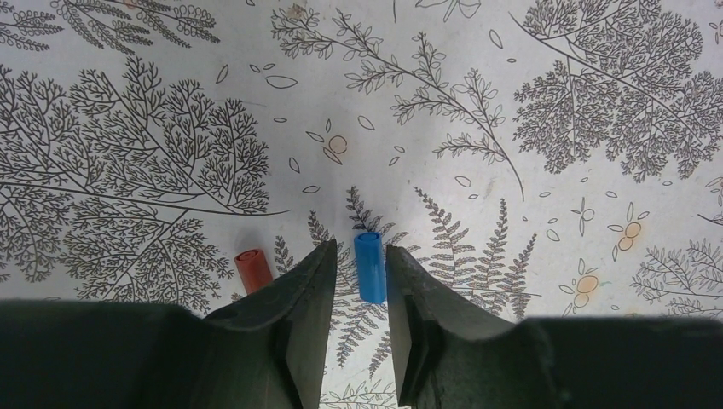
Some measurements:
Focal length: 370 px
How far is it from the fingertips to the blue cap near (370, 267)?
Around 0.6 inches, I'd say.
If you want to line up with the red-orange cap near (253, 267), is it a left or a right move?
left
